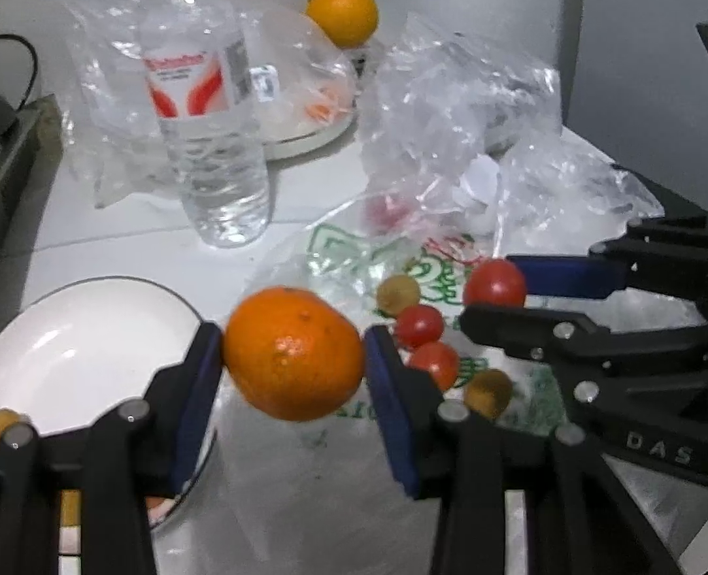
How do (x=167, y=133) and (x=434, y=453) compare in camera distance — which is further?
(x=167, y=133)

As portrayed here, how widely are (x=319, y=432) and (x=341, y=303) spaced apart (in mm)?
80

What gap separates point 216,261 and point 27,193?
31.0 cm

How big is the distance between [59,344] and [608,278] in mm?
311

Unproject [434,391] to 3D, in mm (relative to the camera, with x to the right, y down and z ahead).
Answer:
(20, 25, 94)

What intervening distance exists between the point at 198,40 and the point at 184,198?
0.119 meters

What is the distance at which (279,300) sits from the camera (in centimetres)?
11.5

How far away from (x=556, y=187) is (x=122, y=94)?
0.341 meters

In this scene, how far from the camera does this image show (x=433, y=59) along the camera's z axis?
0.769ft

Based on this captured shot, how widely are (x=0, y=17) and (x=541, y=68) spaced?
25.55 inches

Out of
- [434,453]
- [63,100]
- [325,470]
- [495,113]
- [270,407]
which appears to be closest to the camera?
[434,453]

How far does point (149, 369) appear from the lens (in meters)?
0.215

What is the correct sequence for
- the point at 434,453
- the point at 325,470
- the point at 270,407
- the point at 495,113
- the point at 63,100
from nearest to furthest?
the point at 434,453 < the point at 270,407 < the point at 325,470 < the point at 495,113 < the point at 63,100

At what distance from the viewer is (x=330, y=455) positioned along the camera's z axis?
7.57 inches

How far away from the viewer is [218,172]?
0.246 m

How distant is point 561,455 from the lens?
0.229 feet

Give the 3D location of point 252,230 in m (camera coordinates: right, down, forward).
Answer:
(-0.077, -0.043, 0.294)

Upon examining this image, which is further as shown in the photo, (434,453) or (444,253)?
(444,253)

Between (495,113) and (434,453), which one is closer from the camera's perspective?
(434,453)

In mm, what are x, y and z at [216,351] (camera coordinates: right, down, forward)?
(-38, 19, 107)

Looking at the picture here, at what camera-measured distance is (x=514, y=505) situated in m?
0.170

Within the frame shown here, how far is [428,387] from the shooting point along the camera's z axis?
0.095m

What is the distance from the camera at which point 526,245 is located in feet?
0.895
